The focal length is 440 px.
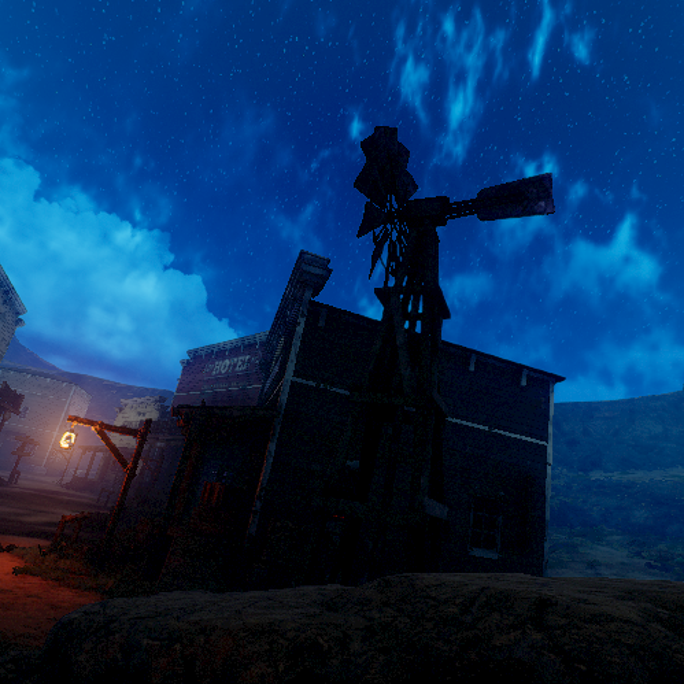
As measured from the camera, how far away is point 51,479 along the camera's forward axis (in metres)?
48.8

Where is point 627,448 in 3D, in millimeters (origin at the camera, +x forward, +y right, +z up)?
(59079, 39730, -14948)

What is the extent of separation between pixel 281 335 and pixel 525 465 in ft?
31.1

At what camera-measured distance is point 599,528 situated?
37.9 meters

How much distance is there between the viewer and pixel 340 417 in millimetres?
11128

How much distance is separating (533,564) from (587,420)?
65311 millimetres

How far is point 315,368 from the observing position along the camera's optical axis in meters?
11.3

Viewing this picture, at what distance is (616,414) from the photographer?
66.2 m

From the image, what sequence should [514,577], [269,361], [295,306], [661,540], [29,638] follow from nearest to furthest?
[514,577], [29,638], [295,306], [269,361], [661,540]

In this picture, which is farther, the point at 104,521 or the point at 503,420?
the point at 104,521

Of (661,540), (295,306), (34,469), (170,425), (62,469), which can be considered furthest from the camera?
(34,469)

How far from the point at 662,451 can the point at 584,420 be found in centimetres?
1175

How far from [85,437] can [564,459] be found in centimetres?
7794

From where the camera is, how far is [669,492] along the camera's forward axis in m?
42.5

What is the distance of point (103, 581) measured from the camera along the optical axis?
8144mm

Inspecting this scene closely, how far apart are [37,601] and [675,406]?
3095 inches

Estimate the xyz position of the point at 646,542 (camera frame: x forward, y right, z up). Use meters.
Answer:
(35.22, 25.64, -16.88)

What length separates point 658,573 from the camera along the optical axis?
1066 inches

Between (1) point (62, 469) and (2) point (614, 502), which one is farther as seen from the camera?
(1) point (62, 469)

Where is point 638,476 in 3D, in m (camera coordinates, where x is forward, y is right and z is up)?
(49.90, 35.00, -15.91)

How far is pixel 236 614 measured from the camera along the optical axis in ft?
5.24

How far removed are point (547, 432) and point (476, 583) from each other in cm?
1253
